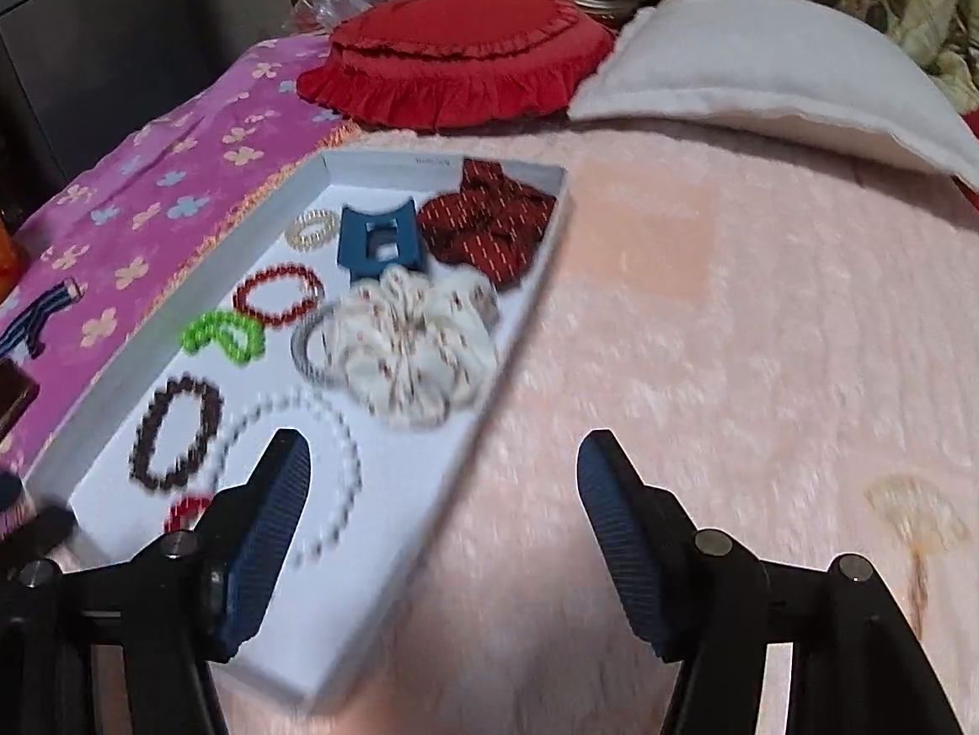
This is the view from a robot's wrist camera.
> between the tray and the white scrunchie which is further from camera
Comparing how far the tray and the white scrunchie are from the camera, the farther is the white scrunchie.
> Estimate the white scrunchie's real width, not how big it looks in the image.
Measured across, the white scrunchie comes to 81 millimetres.
